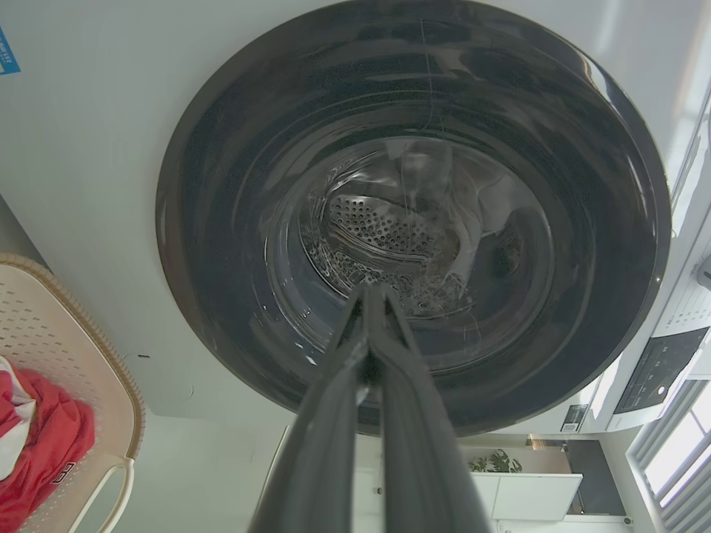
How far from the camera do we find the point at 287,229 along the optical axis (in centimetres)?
40.0

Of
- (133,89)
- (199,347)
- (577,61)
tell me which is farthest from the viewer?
(199,347)

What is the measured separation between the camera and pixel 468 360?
0.443 m

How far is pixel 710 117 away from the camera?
26.6cm

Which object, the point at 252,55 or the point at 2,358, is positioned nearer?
the point at 252,55

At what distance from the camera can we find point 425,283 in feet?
1.411

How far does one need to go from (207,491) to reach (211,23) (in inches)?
40.21

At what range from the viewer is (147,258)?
0.437 metres

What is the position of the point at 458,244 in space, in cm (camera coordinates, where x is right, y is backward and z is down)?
(11.2, -39.3, -2.3)

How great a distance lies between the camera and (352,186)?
14.90 inches

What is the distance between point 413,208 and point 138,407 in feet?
1.317

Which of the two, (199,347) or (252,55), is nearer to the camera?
(252,55)

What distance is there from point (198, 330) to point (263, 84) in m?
0.283

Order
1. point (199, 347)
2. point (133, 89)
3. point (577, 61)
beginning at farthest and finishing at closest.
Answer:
point (199, 347), point (133, 89), point (577, 61)

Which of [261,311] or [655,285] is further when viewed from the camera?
[261,311]

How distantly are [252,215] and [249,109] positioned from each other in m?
0.105

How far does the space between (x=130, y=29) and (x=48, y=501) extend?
490 mm

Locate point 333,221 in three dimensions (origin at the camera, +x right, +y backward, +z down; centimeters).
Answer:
(-2.3, -40.9, -4.9)

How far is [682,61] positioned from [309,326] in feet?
1.400

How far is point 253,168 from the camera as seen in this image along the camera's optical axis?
0.347m

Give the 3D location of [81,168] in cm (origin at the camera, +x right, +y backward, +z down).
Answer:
(-29.1, -39.2, -10.5)

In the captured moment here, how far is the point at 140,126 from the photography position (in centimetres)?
35.6

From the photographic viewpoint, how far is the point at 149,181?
1.259 ft
